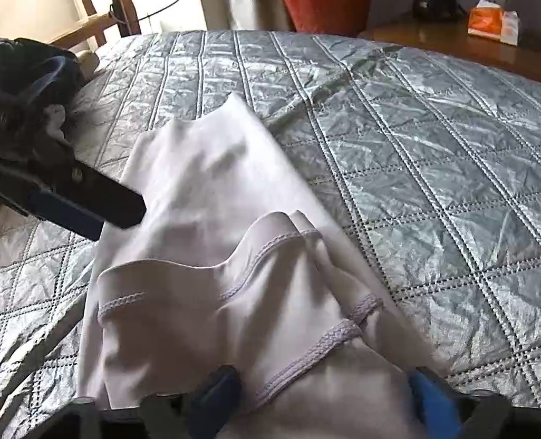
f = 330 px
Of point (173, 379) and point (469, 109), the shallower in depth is point (173, 379).
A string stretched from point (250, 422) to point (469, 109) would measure 29.8 cm.
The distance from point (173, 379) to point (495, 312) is 15.5 cm.
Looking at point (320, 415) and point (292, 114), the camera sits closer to point (320, 415).
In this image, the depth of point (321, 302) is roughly 14.6 cm.
